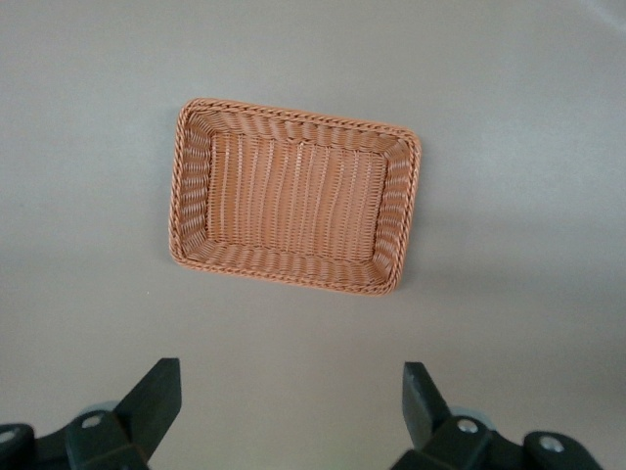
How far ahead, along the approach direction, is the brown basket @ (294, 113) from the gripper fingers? 37.9 cm or so.
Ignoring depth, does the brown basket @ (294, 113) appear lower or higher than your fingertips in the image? The brown basket @ (294, 113) is higher in the image.
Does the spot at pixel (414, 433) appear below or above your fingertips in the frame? In the frame, the spot at pixel (414, 433) is below the fingertips.
